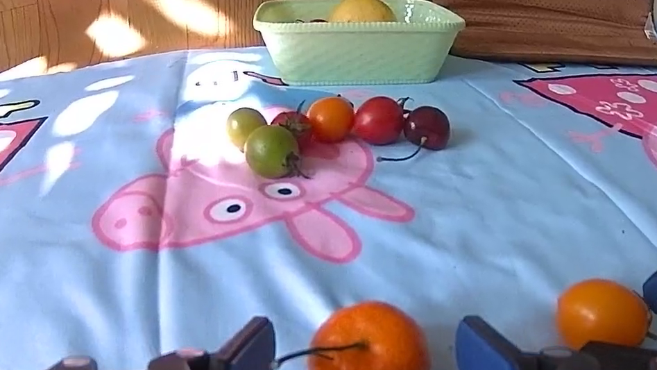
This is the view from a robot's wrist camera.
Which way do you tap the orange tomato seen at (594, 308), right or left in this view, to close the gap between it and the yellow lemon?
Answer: left
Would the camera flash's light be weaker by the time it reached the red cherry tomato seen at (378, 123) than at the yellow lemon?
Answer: no
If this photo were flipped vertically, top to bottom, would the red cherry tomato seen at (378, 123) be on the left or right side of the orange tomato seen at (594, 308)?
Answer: left
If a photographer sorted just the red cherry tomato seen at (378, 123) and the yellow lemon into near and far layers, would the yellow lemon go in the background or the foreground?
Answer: the background
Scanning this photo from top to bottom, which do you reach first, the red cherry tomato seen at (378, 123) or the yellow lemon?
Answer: the yellow lemon
